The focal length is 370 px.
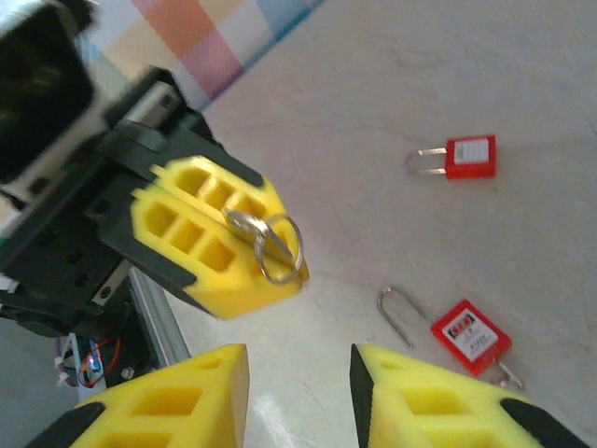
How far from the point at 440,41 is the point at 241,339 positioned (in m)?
0.452

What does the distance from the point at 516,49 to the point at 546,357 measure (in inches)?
13.51

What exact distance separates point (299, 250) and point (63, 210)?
0.083 meters

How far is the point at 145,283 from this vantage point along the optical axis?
49.0cm

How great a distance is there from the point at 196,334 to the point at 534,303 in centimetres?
33.8

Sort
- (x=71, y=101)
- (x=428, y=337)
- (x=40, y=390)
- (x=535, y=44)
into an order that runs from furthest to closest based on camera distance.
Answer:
(x=40, y=390)
(x=535, y=44)
(x=428, y=337)
(x=71, y=101)

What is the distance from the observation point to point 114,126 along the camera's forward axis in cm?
14.6

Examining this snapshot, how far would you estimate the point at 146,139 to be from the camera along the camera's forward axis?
136mm

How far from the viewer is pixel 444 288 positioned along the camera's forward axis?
325 mm

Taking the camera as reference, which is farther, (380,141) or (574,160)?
(380,141)

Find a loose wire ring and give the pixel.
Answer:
(277, 244)

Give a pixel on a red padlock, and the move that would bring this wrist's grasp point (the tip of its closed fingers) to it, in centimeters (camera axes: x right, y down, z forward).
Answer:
(469, 331), offset (13.4, 4.7, 18.8)

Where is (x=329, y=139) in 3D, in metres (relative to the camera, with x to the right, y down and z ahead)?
(0.047, -0.113, 0.483)

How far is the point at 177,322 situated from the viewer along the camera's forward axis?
1.459ft

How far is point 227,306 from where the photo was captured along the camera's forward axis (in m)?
0.130

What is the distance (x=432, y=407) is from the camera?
2.82 inches

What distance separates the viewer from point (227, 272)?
0.123m

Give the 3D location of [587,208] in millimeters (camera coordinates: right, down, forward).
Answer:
(246, -14, 305)

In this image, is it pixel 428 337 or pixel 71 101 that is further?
pixel 428 337
